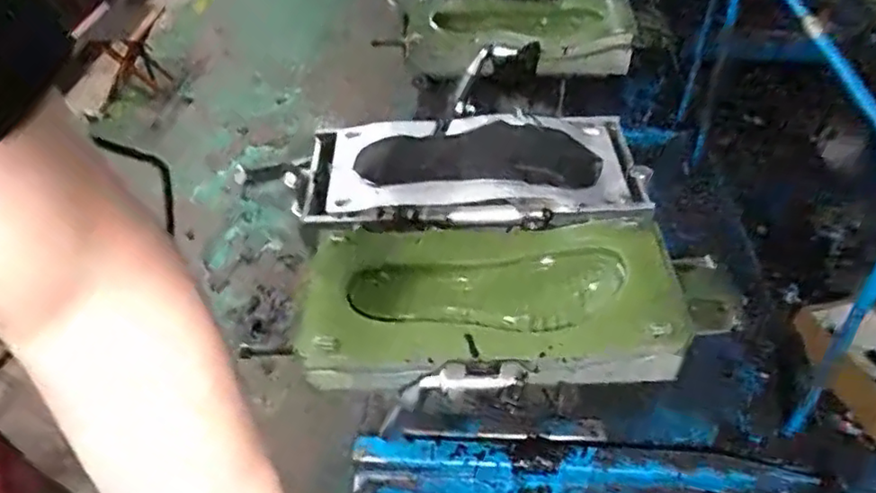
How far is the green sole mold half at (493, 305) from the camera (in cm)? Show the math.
Opposite edges: (299, 313), (686, 303)
Actual size ≈ 39.9 cm
Apparent size = √((686 − 299)² + (313 − 303)²) = 387 px
Focal length ≈ 640 px
Depth = focal length × actual size / apparent size = 640 × 39.9 / 387 = 66.0 cm
